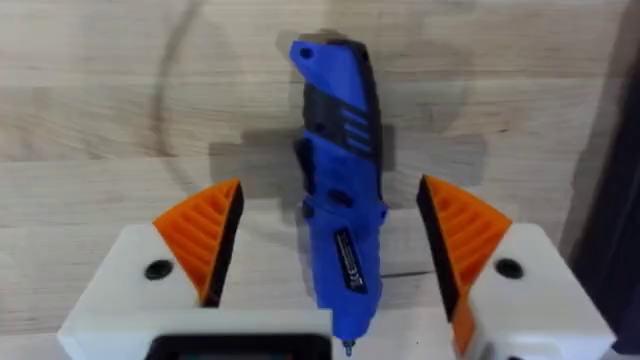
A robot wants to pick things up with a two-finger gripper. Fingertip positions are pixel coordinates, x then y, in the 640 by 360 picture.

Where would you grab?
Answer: [[286, 203], [398, 188]]

